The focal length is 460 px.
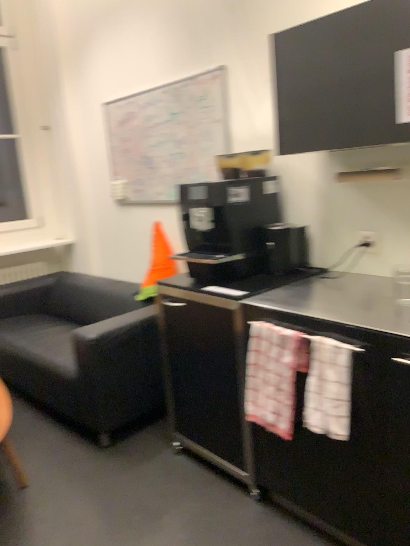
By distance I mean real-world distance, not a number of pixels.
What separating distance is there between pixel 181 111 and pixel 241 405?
1772 millimetres

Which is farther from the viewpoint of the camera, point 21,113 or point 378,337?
point 21,113

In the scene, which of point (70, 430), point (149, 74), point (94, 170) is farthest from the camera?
point (94, 170)

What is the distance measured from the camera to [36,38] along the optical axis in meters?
3.46

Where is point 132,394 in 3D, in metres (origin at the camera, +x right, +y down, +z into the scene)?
(-0.38, 0.67, 2.41)

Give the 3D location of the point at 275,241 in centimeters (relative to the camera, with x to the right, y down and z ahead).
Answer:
(34, -12, 216)

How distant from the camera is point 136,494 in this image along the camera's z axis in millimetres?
2047

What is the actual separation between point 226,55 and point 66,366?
6.30 ft

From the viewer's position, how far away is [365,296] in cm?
178

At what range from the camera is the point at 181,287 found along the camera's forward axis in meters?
2.03

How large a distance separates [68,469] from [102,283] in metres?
1.44

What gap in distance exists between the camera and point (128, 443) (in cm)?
245

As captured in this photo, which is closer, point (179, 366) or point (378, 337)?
point (378, 337)

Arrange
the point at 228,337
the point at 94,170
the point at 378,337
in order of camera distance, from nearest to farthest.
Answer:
the point at 378,337 < the point at 228,337 < the point at 94,170

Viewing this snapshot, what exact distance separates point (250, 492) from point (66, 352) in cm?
136

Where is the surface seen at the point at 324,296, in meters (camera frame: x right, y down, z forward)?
(0.46, 0.11, 1.76)

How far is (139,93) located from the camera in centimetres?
290

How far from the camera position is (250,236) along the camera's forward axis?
218 centimetres

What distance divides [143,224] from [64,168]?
3.04 ft

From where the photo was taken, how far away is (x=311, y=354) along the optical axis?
155cm

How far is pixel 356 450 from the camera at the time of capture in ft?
4.99

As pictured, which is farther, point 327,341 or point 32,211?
point 32,211

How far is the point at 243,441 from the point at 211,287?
2.06ft
